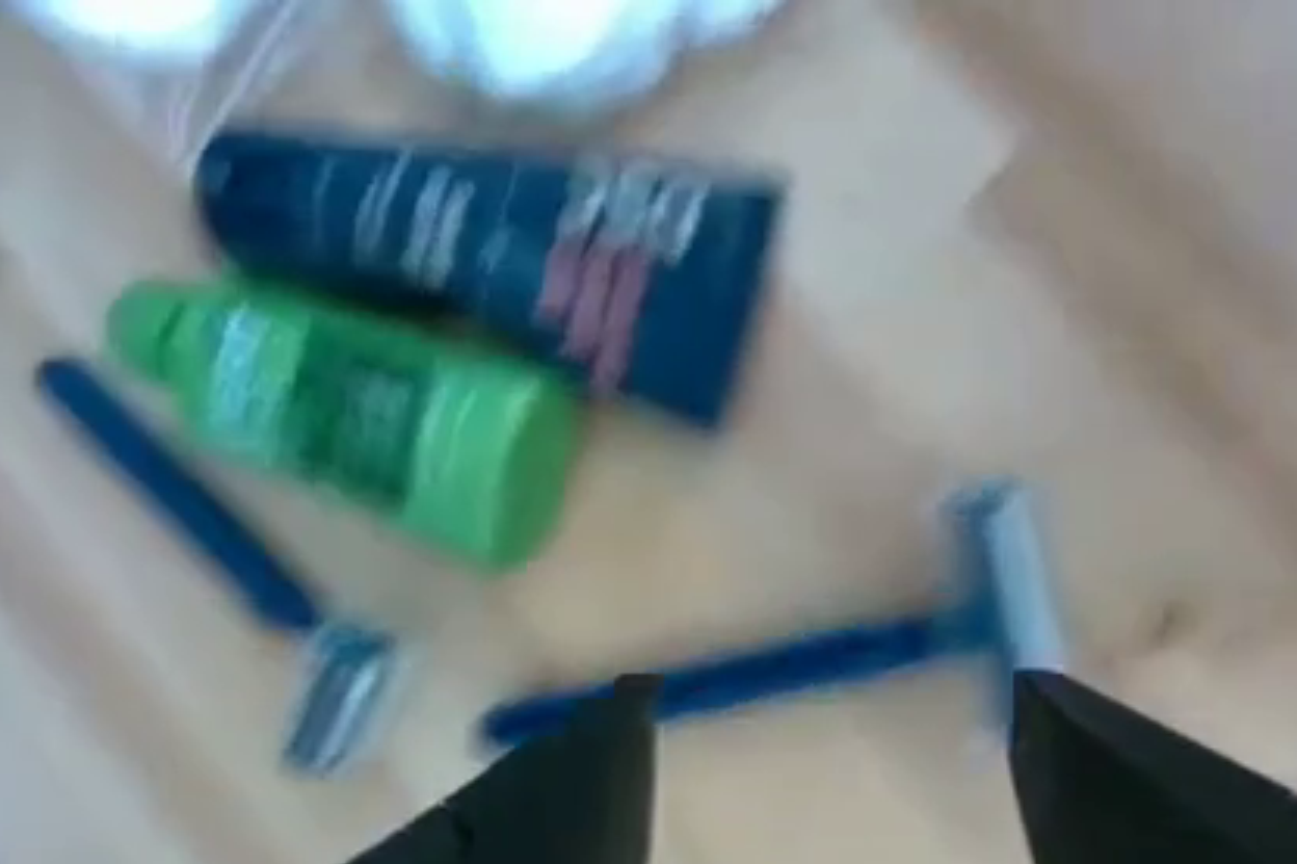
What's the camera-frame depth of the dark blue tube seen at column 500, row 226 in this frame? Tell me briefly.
Depth: 6.8 inches.
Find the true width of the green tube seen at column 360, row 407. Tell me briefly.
Best guess: 1.3 inches.
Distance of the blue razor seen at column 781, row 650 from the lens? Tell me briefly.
Estimated at 7.3 inches.
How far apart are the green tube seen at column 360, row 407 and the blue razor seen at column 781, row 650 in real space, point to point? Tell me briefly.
Best guess: 3.4 inches.
